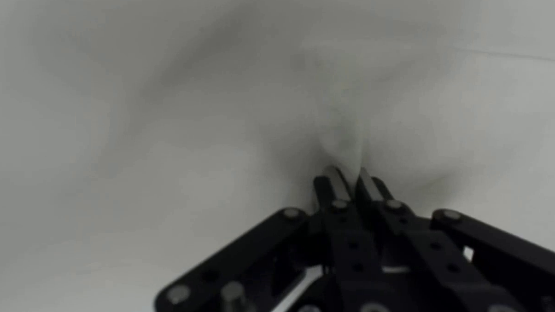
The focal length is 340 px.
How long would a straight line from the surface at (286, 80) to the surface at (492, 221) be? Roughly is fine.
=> 142mm
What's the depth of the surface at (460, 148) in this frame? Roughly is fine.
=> 172mm
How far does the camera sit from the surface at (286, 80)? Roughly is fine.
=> 152mm
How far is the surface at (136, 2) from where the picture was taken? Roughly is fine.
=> 132mm
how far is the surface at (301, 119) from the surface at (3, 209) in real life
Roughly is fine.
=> 134mm
